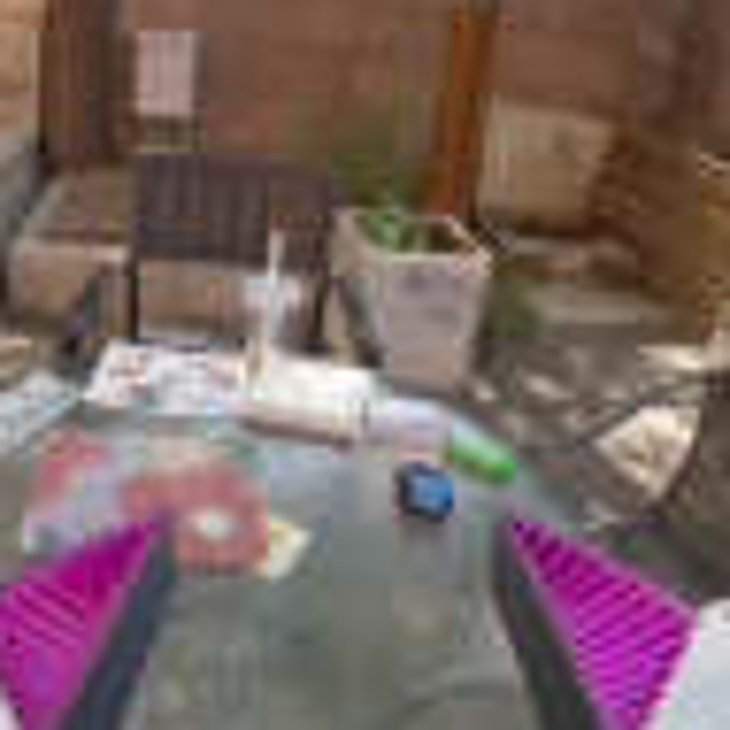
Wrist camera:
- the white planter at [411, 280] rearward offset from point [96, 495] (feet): 4.7
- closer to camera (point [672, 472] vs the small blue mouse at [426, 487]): small blue mouse at [426, 487]
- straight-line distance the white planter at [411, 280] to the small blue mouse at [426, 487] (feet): 4.7
